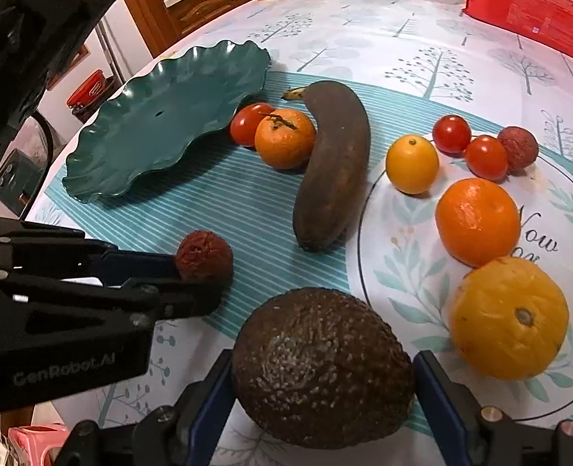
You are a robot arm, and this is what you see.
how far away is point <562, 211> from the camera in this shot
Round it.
About 0.14 metres from the camera.
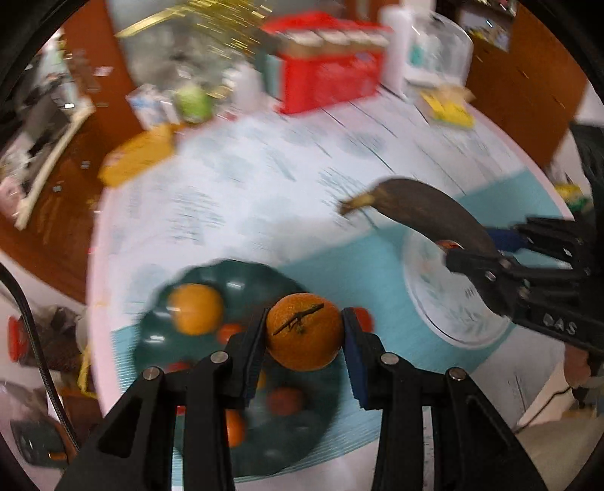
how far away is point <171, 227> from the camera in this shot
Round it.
About 0.31 metres from the camera.
